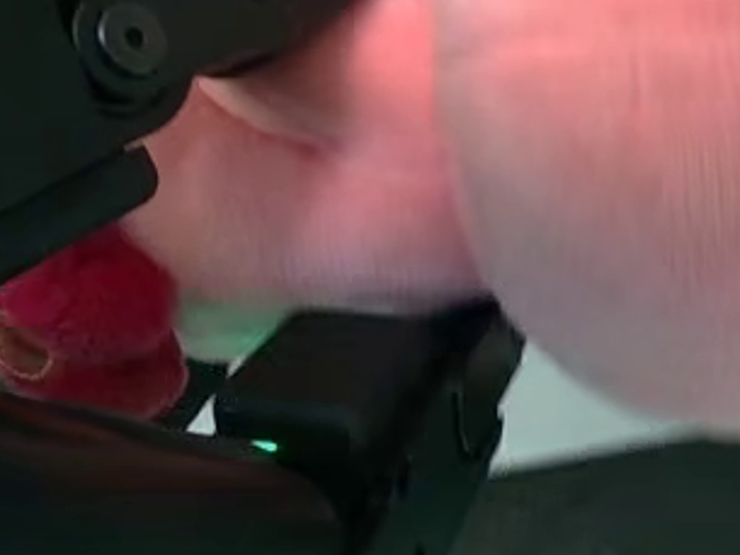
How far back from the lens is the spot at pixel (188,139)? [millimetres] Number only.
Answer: 113
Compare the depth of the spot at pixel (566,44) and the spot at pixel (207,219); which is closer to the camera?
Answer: spot at pixel (566,44)
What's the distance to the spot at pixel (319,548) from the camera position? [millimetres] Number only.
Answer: 86
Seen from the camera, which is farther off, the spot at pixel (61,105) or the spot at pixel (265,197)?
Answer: spot at pixel (265,197)
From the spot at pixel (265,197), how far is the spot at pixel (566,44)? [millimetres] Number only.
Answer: 40
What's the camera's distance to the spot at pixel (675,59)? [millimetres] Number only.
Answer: 87
